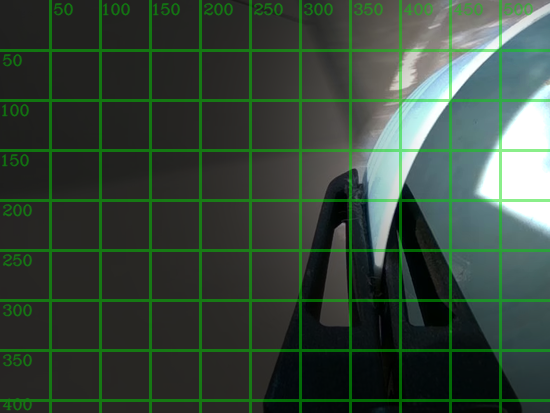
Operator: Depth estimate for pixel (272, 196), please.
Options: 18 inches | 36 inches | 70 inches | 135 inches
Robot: 18 inches
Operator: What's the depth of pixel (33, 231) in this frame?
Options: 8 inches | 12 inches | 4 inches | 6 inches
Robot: 12 inches
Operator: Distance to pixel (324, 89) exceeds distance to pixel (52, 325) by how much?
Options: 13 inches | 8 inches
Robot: 13 inches
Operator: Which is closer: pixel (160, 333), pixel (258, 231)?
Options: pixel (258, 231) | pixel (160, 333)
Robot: pixel (160, 333)
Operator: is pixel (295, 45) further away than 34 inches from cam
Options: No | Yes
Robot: No
